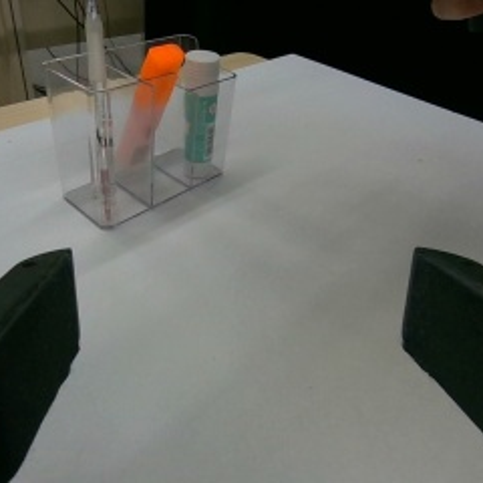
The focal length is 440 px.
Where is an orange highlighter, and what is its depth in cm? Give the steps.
Pixel: (164, 59)
Edge pixels: (126, 163), (169, 44)
Apparent span = √((169 - 126)² + (163 - 44)²) = 127 px
Physical span ≈ 8.2 cm
Distance from the camera = focal length × physical span / apparent span = 440 × 8.2 / 127 = 28.4 cm
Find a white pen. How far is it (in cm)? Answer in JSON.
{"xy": [105, 162], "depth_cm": 27.5}
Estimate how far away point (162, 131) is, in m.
0.296
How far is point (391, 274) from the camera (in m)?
0.297
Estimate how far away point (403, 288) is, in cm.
28.7
